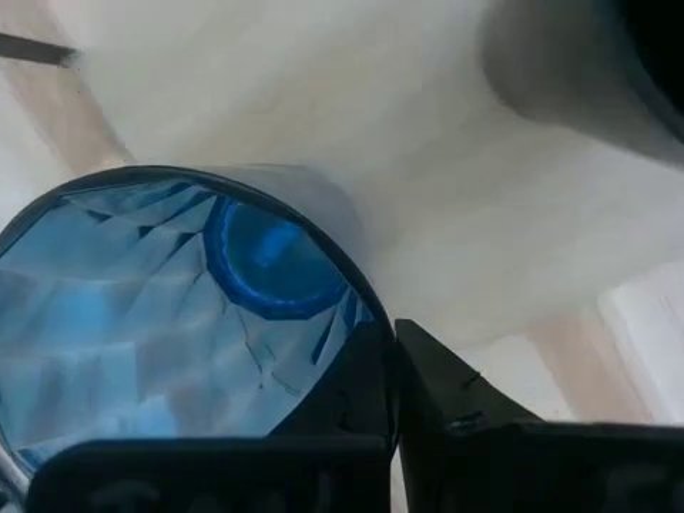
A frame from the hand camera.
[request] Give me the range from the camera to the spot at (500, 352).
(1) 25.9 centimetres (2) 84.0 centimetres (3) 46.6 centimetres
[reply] 1
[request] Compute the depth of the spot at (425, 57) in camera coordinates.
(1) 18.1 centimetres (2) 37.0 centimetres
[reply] 1
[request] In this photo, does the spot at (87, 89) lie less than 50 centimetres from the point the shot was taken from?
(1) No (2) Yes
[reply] 2
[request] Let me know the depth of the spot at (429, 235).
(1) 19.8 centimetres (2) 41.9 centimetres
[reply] 1
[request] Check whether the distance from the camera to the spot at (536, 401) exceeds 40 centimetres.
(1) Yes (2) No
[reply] 2
